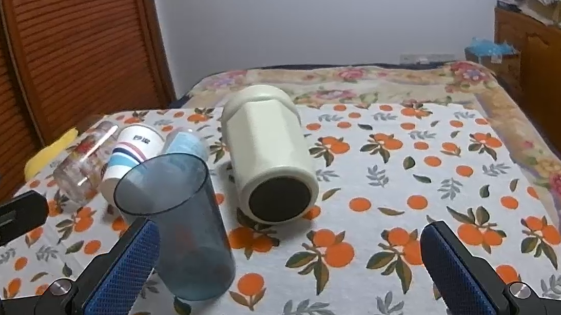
(1) From this photo, how wide is the cream faceted cup, in centimetres? Digits only.
Solution: 7.0
(2) Estimate how far from the lens the cream faceted cup is. Report lengths in centimetres. Digits only.
Solution: 25.9
